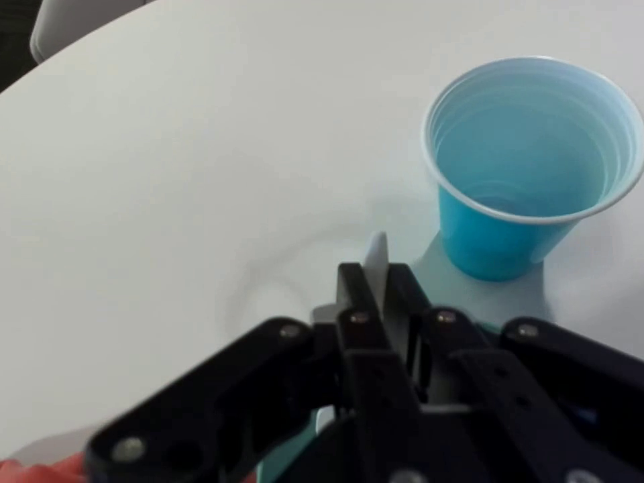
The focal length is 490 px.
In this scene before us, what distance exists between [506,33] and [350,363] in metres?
0.41

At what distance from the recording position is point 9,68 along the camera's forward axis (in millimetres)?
1902

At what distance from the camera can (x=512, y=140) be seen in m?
0.29

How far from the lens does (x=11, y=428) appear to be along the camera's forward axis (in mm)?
335

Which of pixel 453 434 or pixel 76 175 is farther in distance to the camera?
pixel 76 175

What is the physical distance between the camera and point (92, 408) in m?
0.33

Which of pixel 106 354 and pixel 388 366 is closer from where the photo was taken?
pixel 388 366

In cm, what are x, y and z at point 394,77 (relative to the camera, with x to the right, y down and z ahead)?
(6.1, -14.0, 42.6)

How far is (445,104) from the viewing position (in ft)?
0.85

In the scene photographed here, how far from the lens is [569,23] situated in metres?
0.42

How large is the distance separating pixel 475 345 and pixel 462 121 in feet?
0.61

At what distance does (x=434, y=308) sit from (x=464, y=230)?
14.4cm

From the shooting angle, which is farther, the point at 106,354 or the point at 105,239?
the point at 105,239

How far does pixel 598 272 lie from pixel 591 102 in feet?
0.41

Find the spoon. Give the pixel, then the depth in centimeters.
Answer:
(377,265), 17.3 centimeters

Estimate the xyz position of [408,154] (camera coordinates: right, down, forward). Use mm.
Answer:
(66, -67, 389)

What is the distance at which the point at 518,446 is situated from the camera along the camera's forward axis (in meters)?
0.08

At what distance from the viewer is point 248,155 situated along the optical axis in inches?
16.24
